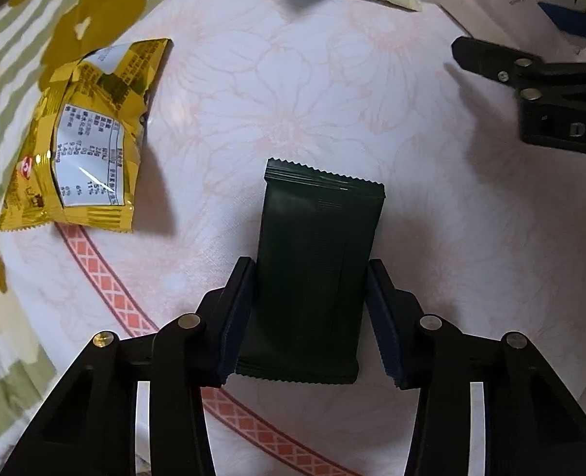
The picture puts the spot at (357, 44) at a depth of 5.3 inches.
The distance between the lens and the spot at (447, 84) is 5.2 inches.
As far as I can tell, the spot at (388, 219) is 5.2 inches from the camera.
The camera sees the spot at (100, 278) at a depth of 5.3 inches.
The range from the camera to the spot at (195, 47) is 5.5 inches.
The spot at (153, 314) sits 5.2 inches from the camera.
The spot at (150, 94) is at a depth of 5.5 inches.
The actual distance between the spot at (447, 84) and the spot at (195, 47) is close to 5.8 inches.
